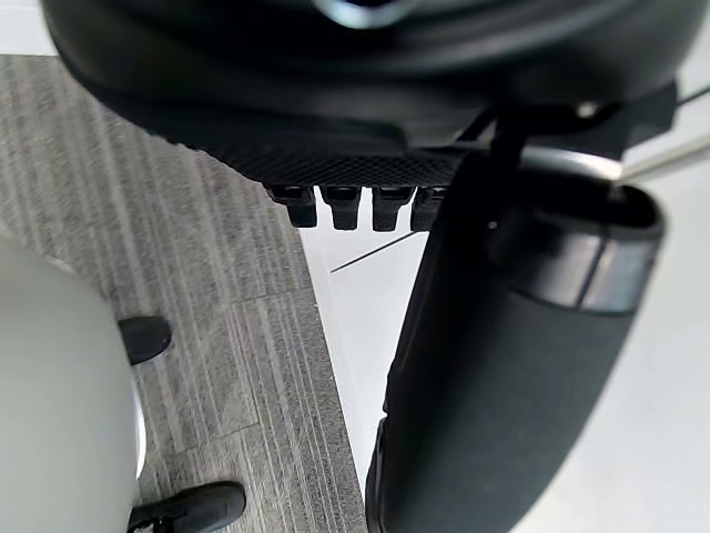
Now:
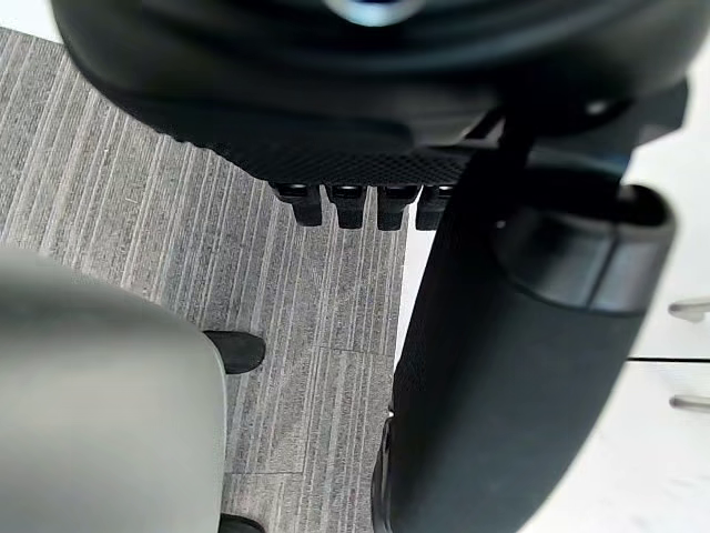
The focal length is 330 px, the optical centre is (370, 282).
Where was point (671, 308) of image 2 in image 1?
hidden
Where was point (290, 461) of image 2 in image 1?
[242, 417]
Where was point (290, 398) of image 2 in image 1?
[218, 361]
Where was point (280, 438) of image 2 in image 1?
[223, 401]
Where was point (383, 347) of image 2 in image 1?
[298, 281]
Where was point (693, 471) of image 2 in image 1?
hidden
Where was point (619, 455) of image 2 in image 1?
hidden
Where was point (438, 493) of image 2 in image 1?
on the gripper
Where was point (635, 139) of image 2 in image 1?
on the gripper
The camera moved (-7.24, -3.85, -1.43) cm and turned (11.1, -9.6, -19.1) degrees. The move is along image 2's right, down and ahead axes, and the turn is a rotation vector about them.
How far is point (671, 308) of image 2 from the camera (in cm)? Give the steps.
Same point in image 1: hidden, so can't triangulate
Depth ≈ 24.5 cm
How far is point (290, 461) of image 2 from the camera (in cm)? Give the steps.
Same point in image 1: (242, 417)
Lens distortion: small
With the camera's turn undone = (242, 417) rotated by (-11.1, 9.6, 19.1) degrees = (245, 443)
Parallax in x = 245 - 290 = -45 px
Pixels from centre = 245 - 370 = -125 px
Depth = (focal length * move right - pixels from centre * move ahead) / parallax = (330 * (-7.24) - (-125) * (-1.43)) / (-45) = (-2389.2 - 178.75) / (-45) = -2567.95 / (-45) = 57.1 cm
